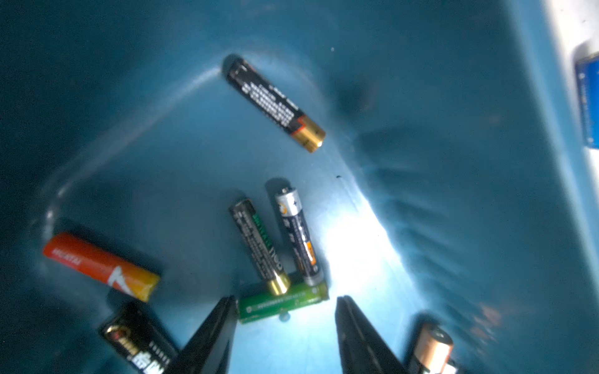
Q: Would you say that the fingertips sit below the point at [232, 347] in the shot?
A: No.
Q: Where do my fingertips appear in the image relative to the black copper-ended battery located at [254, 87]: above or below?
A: In the image, the fingertips are below the black copper-ended battery located at [254, 87].
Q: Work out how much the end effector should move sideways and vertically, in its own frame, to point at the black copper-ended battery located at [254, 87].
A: Move the gripper 1.5 centimetres left and 8.4 centimetres up.
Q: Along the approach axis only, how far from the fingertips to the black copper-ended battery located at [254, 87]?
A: Estimated 2.7 centimetres.
